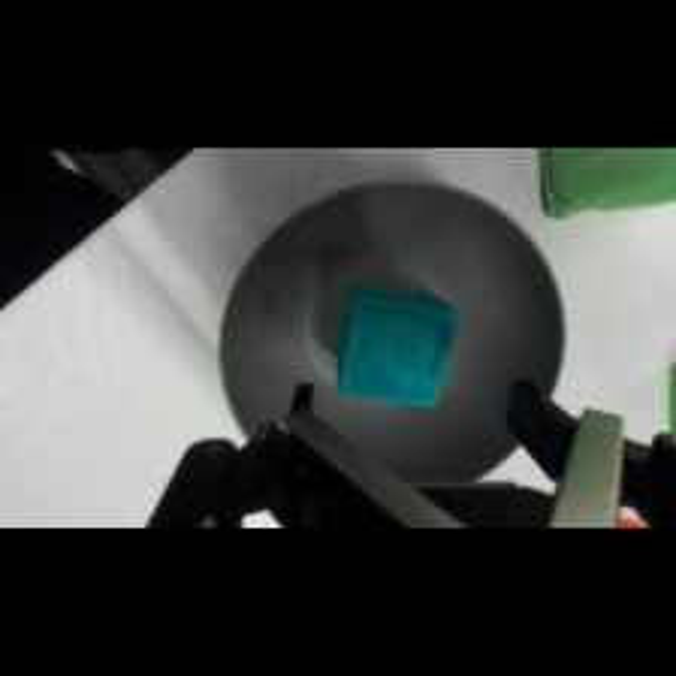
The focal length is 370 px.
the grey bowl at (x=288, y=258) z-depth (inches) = 7.8
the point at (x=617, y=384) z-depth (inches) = 10.3
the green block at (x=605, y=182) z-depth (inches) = 7.7
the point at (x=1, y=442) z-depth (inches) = 10.3
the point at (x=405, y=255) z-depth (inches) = 8.9
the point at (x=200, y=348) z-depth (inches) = 9.7
